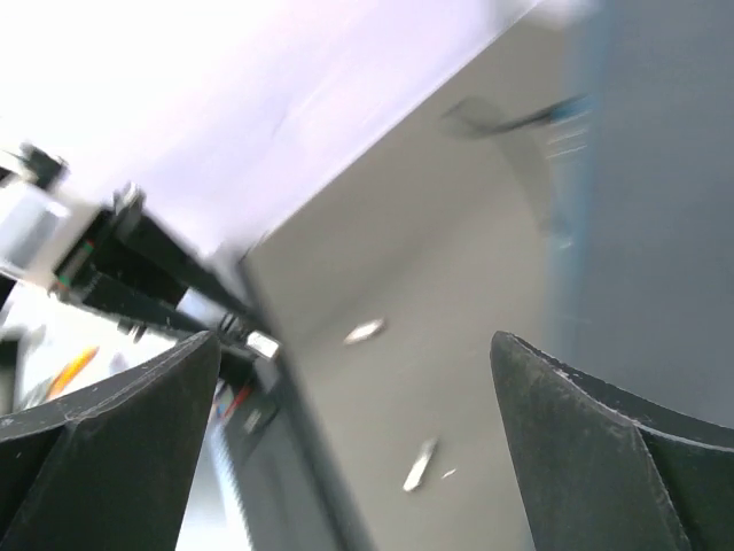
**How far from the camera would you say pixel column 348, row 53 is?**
Depth: 78.2cm.

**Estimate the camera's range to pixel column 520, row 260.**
Roughly 58.1cm from the viewpoint.

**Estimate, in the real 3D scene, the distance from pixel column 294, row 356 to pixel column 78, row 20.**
Looks like 55.0cm.

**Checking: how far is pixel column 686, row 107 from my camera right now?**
Its depth is about 23.7cm.

